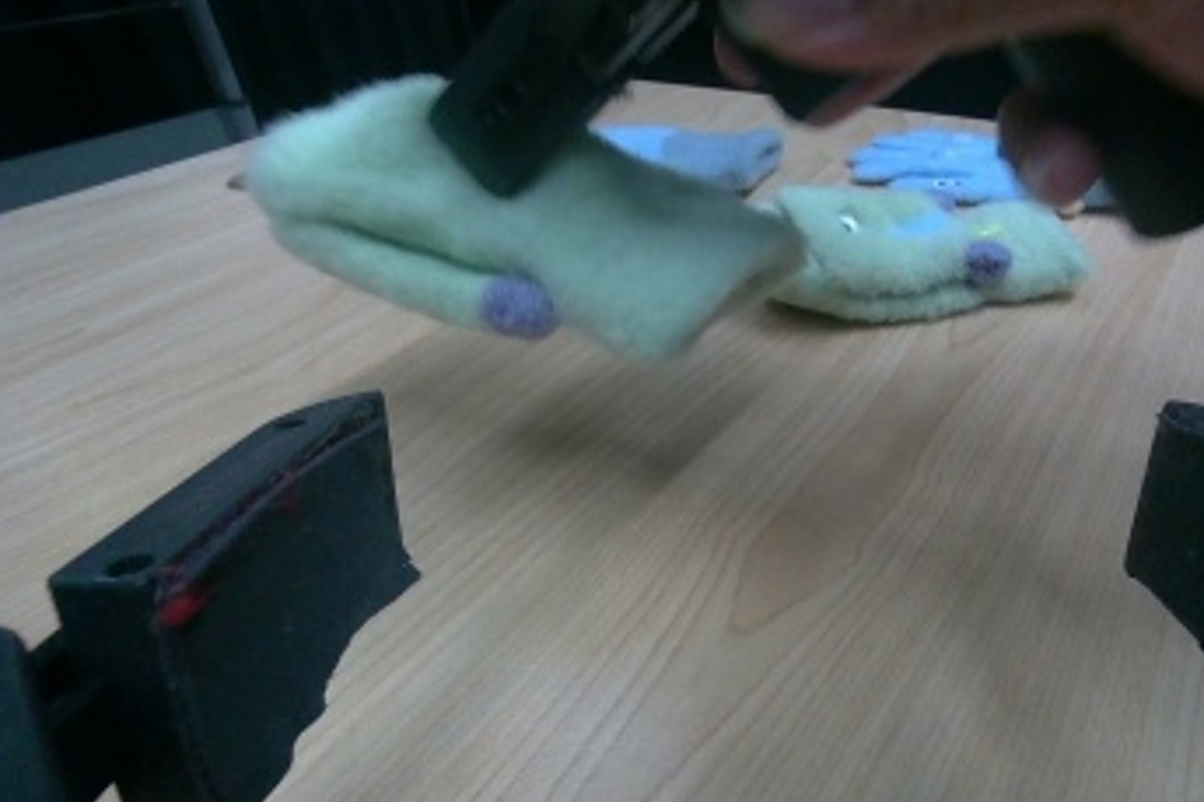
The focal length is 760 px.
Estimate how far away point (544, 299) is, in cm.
15.8
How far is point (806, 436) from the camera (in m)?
0.208
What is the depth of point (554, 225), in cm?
15.6
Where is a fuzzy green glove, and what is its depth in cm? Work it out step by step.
Pixel: (624, 250)
Edge pixels: (266, 137), (738, 305)
Apparent span = √((738 − 266)² + (305 − 137)²) = 501 px
True span ≈ 10.7 cm
Distance from the camera = focal length × true span ÷ apparent span = 760 × 10.7 ÷ 501 = 16.2 cm
